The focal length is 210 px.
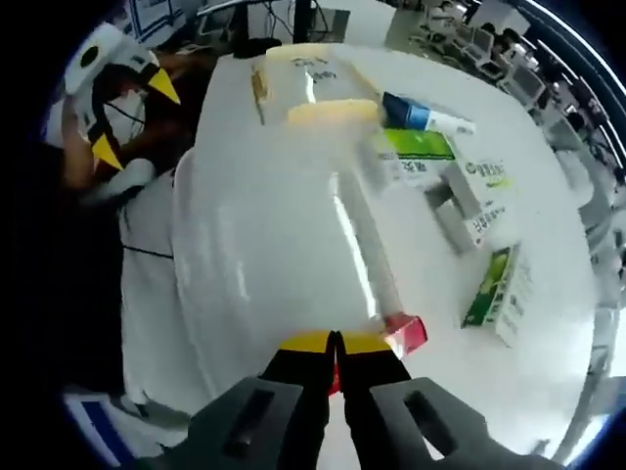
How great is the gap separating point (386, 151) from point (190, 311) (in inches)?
9.99

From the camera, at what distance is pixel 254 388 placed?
2.13 inches

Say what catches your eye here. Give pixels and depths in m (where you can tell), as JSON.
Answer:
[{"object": "red-and-white box", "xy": [405, 332], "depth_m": 0.133}, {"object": "blue box", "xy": [405, 110], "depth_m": 0.209}, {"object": "clear tray", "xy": [254, 255]}]

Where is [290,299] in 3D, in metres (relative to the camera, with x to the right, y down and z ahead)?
(-0.036, 0.052, 0.172)

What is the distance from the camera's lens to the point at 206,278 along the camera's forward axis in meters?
0.16

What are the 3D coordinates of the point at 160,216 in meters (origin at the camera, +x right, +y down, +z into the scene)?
(-0.299, -0.039, 0.267)

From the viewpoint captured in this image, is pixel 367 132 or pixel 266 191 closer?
pixel 266 191

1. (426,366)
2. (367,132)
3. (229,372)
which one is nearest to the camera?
(229,372)

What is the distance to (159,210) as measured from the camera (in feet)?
0.89

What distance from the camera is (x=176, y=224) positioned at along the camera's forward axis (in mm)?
169

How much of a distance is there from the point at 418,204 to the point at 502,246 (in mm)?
162

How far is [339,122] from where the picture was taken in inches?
8.95

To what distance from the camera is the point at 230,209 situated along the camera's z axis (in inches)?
7.22

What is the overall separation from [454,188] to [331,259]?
0.501 ft

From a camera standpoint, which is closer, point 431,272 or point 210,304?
point 210,304

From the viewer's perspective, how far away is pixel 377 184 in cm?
21.6

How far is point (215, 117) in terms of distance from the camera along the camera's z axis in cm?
21.1

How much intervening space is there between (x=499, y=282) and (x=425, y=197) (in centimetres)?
13.4
